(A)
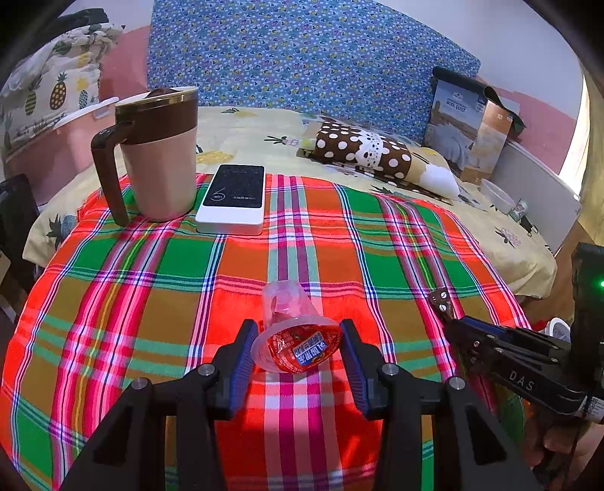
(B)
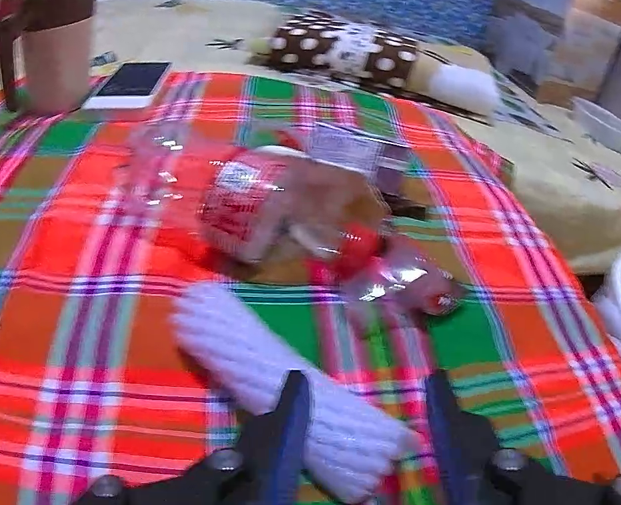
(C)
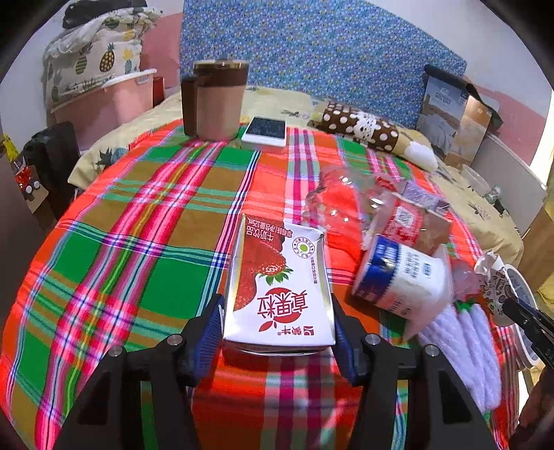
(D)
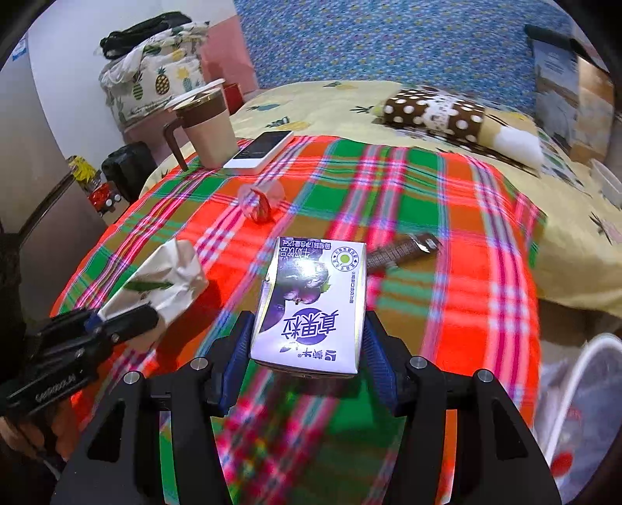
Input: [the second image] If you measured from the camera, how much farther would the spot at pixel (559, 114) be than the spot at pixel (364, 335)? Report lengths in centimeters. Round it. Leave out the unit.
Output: 83
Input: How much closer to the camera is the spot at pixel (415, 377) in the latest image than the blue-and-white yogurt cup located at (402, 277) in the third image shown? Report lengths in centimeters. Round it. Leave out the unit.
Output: 5
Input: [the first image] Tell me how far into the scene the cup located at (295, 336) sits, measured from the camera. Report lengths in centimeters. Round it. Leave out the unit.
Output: 11
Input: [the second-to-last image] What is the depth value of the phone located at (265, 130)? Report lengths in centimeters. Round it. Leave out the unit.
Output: 33
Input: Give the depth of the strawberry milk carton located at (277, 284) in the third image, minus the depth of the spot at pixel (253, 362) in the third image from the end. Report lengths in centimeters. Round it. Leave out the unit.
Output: -6
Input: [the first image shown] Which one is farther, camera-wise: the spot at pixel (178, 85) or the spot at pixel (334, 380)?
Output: spot at pixel (178, 85)
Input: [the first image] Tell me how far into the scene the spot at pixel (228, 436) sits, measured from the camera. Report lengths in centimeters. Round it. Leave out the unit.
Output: 10
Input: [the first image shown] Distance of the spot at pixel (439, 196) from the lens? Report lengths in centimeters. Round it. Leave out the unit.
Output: 63
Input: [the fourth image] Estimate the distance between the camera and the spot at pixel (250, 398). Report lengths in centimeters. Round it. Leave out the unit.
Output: 15
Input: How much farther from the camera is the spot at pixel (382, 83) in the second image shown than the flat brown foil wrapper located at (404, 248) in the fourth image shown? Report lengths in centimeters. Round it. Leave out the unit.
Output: 55
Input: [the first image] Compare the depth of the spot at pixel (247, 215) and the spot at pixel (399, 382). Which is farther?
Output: spot at pixel (247, 215)
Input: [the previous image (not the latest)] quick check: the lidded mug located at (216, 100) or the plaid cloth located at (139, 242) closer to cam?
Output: plaid cloth
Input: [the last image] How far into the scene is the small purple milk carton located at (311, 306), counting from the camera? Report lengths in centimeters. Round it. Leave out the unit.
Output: 11
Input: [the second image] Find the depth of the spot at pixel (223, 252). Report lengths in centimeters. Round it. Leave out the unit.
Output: 24
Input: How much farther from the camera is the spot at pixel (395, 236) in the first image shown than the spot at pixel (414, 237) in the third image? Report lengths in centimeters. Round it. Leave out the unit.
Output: 11
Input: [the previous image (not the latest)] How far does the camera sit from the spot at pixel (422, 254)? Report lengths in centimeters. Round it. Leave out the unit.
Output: 13
